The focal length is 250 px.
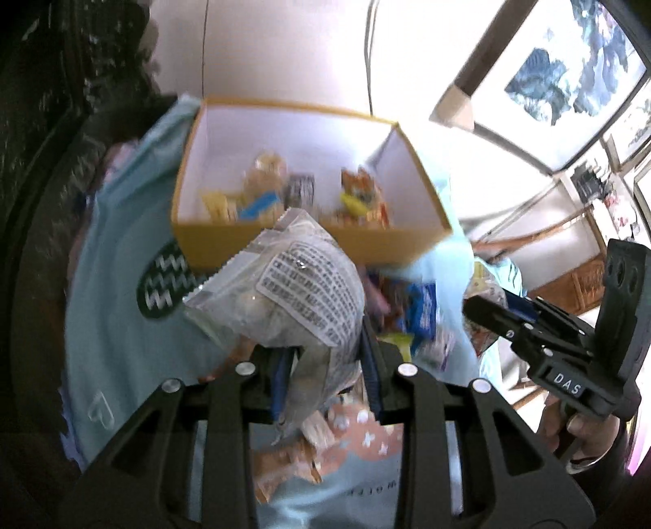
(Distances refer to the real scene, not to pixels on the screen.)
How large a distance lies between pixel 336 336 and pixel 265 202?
0.801 feet

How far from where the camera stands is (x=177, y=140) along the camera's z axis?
1.027 ft

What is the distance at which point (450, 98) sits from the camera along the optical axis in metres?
0.396

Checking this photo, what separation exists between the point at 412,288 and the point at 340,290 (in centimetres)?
27.2

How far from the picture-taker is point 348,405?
27.9cm

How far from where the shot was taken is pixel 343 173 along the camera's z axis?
38.0 centimetres

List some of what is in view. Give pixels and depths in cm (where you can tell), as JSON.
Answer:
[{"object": "clear snack bag", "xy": [280, 293]}, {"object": "yellow box", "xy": [285, 114], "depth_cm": 34.1}]

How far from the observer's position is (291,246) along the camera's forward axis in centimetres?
10.2

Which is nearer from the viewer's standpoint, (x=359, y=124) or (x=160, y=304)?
(x=160, y=304)

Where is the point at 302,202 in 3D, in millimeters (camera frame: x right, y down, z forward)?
(-32, -84, 360)

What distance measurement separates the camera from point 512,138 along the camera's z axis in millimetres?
477

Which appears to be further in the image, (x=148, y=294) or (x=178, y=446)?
(x=148, y=294)

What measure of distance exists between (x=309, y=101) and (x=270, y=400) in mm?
494

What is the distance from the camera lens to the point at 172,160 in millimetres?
324

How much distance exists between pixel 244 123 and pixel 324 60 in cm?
18.4

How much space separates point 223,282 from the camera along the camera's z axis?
3.37 inches

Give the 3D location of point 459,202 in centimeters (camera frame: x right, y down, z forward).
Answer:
(50.5, -21.4, 82.3)

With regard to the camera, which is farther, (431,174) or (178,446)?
(431,174)
